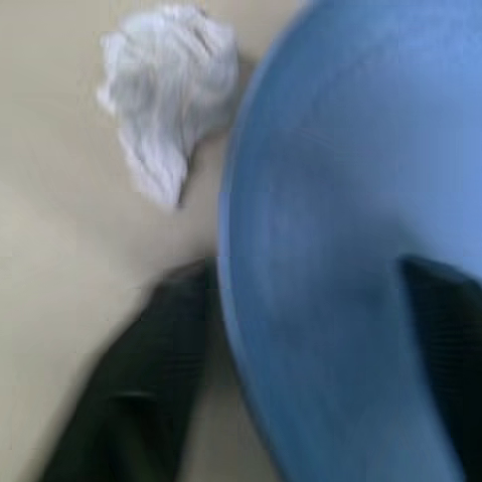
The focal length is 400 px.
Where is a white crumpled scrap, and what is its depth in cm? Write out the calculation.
Pixel: (164, 94)
Edge pixels: (102, 61), (218, 129)
Apparent size = √((218 − 102)² + (129 − 61)²) = 134 px
Real size ≈ 4.0 cm
Depth = focal length × real size / apparent size = 400 × 4.0 / 134 = 11.9 cm
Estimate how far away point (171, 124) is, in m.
0.110
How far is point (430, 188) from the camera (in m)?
0.120
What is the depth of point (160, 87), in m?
0.110
